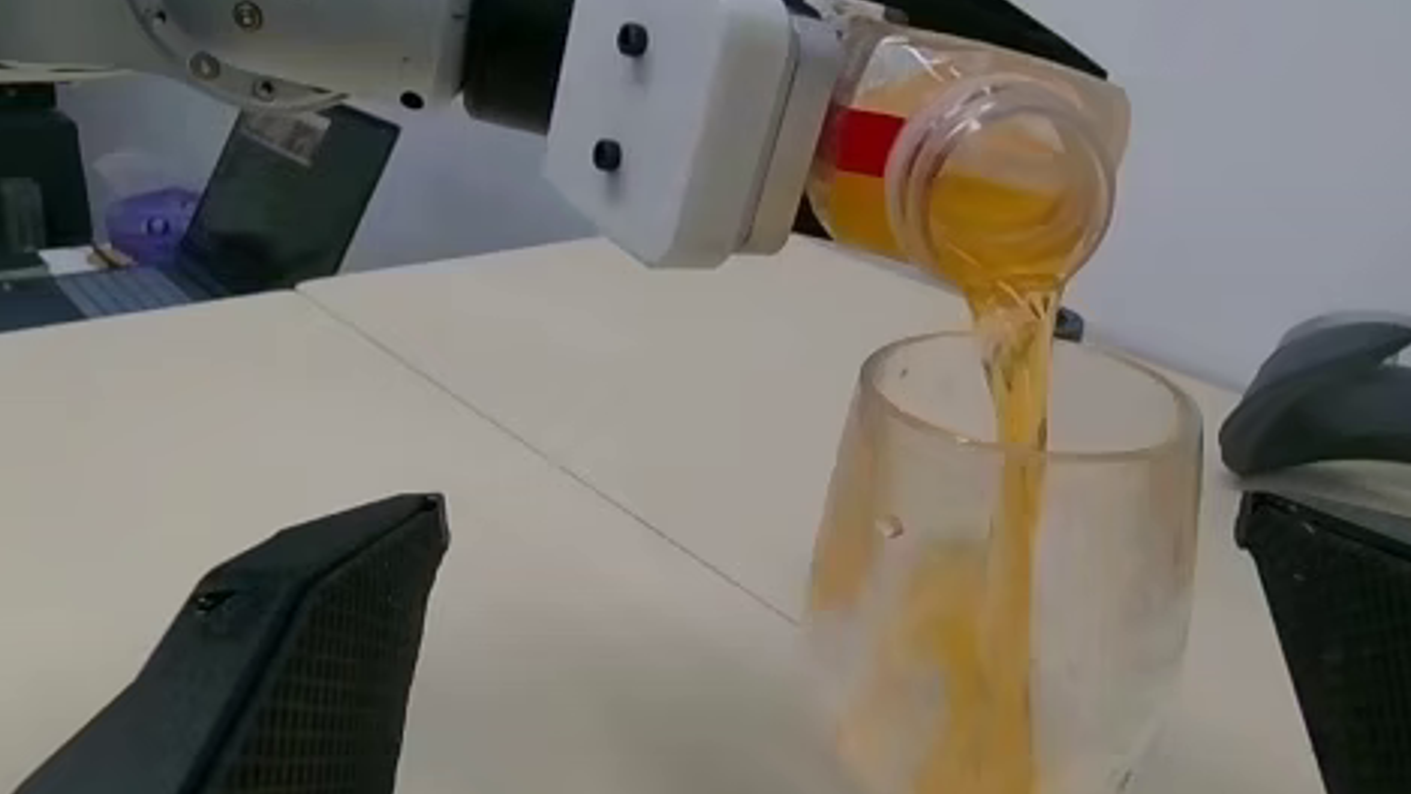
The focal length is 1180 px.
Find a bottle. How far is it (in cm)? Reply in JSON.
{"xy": [970, 154], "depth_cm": 19.2}
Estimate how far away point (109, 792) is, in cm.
6.0
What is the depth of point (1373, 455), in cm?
54.7
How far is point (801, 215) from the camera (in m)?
0.22
